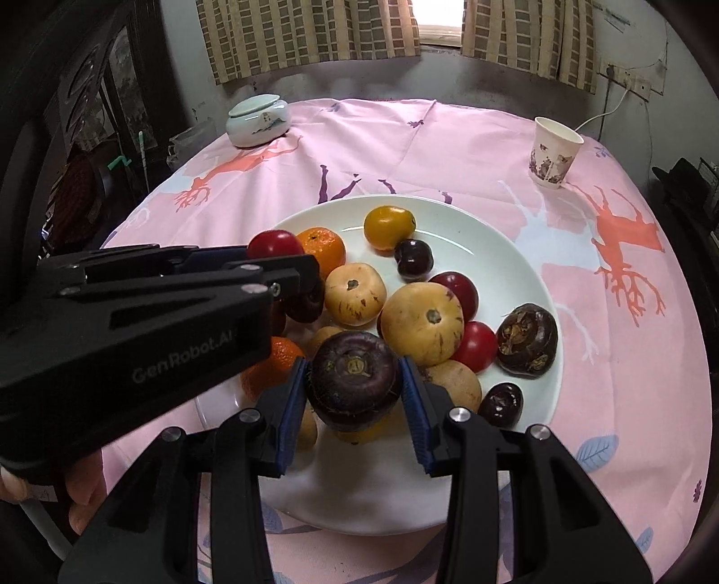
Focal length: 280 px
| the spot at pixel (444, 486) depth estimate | 12 cm |
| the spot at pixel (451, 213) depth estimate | 22 cm |
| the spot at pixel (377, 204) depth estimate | 24 cm |
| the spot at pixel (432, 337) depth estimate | 13 cm |
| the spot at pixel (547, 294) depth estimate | 16 cm |
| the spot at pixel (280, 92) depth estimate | 97 cm |
